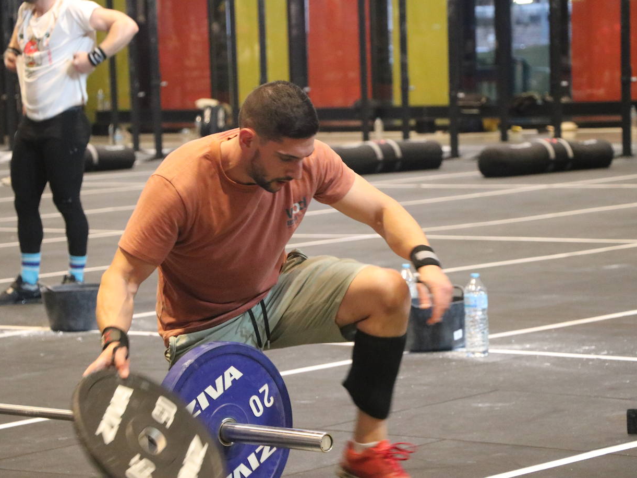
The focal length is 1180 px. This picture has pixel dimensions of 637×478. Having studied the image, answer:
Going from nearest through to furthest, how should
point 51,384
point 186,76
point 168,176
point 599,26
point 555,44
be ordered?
point 168,176
point 51,384
point 555,44
point 599,26
point 186,76

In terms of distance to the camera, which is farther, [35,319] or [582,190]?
[582,190]

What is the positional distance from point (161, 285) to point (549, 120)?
1663 centimetres

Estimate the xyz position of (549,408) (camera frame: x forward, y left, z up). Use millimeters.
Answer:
(4025, -787, -577)

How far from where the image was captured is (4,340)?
5.53m

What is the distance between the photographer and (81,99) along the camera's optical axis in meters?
6.31

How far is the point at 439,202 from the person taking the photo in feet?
34.8

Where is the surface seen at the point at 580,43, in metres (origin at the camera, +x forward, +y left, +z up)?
(19.03, -4.23, 3.15)

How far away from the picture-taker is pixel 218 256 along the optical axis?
10.5 ft

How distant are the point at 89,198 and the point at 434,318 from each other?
951cm

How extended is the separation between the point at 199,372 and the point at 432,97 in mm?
17327

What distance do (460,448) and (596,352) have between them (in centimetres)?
143

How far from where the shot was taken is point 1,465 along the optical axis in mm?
3604

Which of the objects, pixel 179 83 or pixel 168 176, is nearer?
pixel 168 176

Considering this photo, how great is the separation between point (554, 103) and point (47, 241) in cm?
854

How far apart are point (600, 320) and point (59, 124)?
9.49ft

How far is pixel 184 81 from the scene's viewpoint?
885 inches

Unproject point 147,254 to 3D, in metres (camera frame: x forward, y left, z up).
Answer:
(3.03, 0.44, -0.04)

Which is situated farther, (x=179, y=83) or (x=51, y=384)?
(x=179, y=83)

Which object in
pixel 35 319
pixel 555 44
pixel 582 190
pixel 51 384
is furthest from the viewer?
pixel 555 44

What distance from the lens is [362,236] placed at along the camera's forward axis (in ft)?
28.0

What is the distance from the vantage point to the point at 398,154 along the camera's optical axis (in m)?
13.9

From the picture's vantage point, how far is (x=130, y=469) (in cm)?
269
